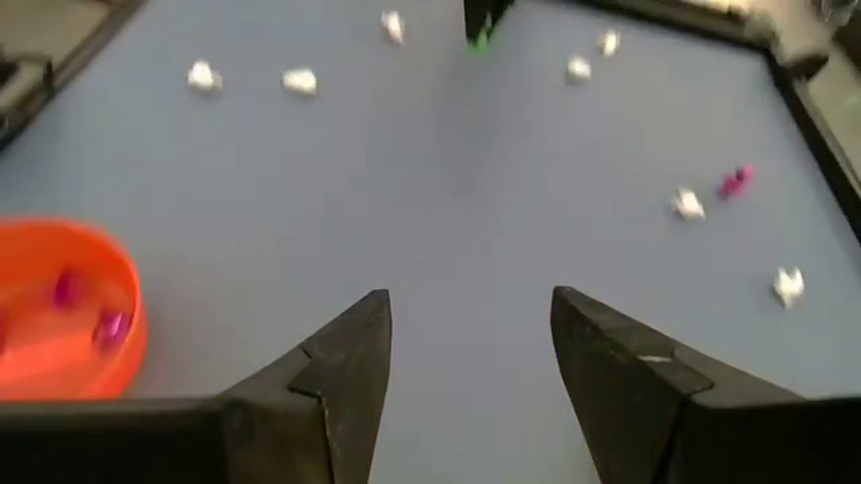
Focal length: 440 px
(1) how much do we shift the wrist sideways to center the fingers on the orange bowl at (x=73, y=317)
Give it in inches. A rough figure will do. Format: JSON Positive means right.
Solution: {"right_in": -8}
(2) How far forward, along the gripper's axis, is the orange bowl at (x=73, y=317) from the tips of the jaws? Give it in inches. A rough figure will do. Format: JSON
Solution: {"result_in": 5}
